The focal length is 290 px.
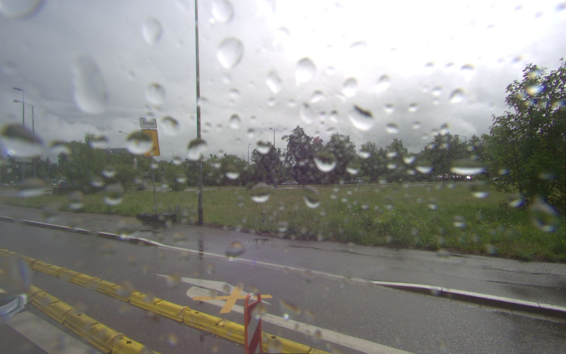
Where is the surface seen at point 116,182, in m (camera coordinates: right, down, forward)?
(-18.03, -0.02, 31.21)

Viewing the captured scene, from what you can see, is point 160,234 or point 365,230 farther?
point 160,234

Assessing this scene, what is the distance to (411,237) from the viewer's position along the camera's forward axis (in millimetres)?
6323

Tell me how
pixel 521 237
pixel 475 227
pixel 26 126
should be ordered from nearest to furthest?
pixel 521 237 < pixel 475 227 < pixel 26 126

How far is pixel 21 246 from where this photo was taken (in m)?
6.83

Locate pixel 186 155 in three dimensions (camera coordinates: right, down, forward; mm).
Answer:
(-3532, -926, 10537)

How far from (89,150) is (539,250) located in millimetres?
34334

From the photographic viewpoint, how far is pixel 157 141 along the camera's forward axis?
10.2m

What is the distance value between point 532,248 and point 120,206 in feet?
49.9

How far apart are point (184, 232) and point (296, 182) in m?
61.0

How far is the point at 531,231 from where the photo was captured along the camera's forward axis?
628 cm

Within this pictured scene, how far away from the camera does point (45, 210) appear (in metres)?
14.6

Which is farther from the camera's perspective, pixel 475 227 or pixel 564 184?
pixel 564 184

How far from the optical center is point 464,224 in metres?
7.62

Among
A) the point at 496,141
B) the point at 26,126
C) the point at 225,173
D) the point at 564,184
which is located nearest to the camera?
the point at 564,184

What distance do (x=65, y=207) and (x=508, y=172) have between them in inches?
824

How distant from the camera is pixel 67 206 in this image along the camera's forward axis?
585 inches

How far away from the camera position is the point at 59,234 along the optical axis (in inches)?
340

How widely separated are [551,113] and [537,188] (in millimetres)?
3077

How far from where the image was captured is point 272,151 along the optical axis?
233 feet

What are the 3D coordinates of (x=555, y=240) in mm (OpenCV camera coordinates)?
(5101, 1039, 5417)

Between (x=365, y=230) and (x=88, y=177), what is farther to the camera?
(x=88, y=177)

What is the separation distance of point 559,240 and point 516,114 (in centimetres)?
728
